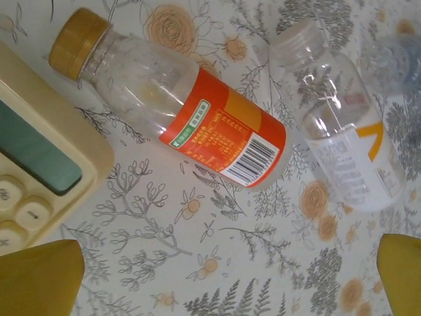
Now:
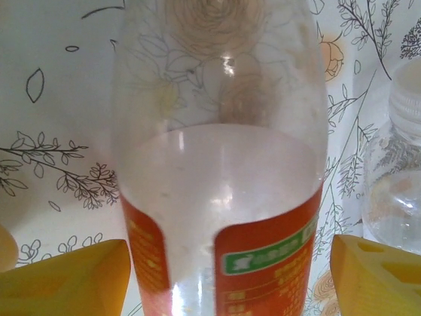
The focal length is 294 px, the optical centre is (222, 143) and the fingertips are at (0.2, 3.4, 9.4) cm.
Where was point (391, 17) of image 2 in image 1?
[262, 21]
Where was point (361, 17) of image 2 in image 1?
[245, 25]
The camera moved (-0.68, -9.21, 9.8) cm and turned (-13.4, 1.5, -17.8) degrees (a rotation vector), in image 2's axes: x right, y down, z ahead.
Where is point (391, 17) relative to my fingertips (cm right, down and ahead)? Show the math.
Same point in image 1: (262, 21)
Lens distortion: small
Without the rotation = (262, 21) rotated by (13.4, -1.5, 17.8) degrees = (310, -47)
Parallax in x = 310 − 391 = -81 px
Pixels from centre = 310 − 222 = 88 px
Depth = (focal length × move right − pixels from centre × move ahead) / parallax = (294 × (-0.68) − 88 × 9.8) / (-81) = (-199.92 − 862.4) / (-81) = -1062.32 / (-81) = 13.1 cm
Right of the camera = (x − centre x) × depth / focal length = (391 − 222) × 13.1 / 294 = 7.5 cm
Down from the camera = (y − centre y) × depth / focal length = (17 − 143) × 13.1 / 294 = -5.6 cm
From the fingertips = (right, down, depth) − fingertips = (7.5, -5.6, 13.1) − (0.2, 3.4, 9.4) = (7.3, -9.0, 3.7) cm
Would the fingertips close on that exact spot? no
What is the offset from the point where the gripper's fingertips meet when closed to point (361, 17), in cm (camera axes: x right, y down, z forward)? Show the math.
Same point in image 1: (245, 25)
Lens distortion: small
Without the rotation = (245, 25) rotated by (13.4, -1.5, 17.8) degrees = (291, -49)
Parallax in x = 291 − 361 = -70 px
Pixels from centre = 291 − 222 = 69 px
Depth = (focal length × move right − pixels from centre × move ahead) / parallax = (294 × (-0.68) − 69 × 9.8) / (-70) = (-199.92 − 676.2) / (-70) = -876.12 / (-70) = 12.5 cm
Right of the camera = (x − centre x) × depth / focal length = (361 − 222) × 12.5 / 294 = 5.9 cm
Down from the camera = (y − centre y) × depth / focal length = (17 − 143) × 12.5 / 294 = -5.4 cm
From the fingertips = (right, down, depth) − fingertips = (5.9, -5.4, 12.5) − (0.2, 3.4, 9.4) = (5.7, -8.8, 3.1) cm
Would the fingertips close on that exact spot? no
